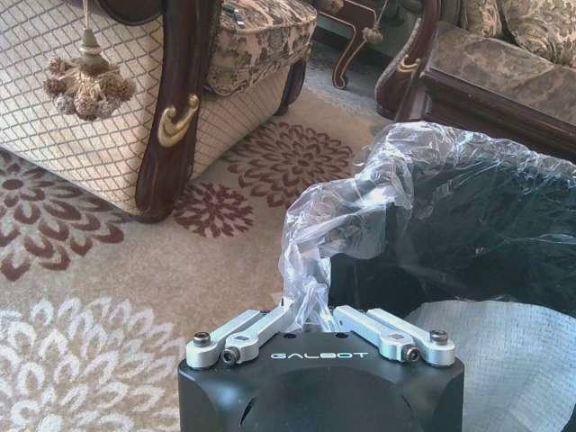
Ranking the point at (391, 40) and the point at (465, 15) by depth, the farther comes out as the point at (391, 40).
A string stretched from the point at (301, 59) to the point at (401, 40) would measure 4.1 feet.
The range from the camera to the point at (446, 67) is 2.0 feet.
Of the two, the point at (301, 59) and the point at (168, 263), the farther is the point at (301, 59).
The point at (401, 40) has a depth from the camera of 7.3 feet.
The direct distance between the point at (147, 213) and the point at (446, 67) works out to 2.2 feet.
